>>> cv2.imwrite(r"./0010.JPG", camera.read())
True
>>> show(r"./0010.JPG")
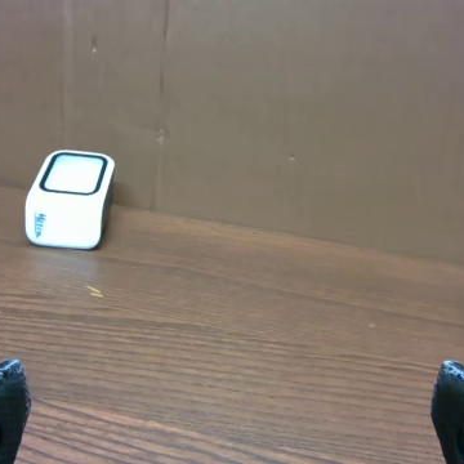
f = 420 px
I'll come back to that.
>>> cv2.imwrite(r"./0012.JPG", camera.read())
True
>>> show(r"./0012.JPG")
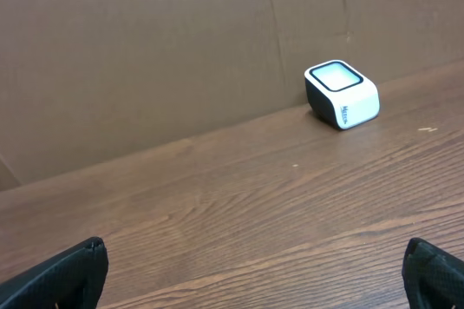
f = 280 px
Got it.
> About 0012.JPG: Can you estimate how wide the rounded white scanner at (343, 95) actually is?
My estimate is 0.114m.
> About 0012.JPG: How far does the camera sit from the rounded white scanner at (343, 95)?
The depth is 0.474m.
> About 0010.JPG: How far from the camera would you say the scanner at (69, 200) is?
It's 0.497m away.
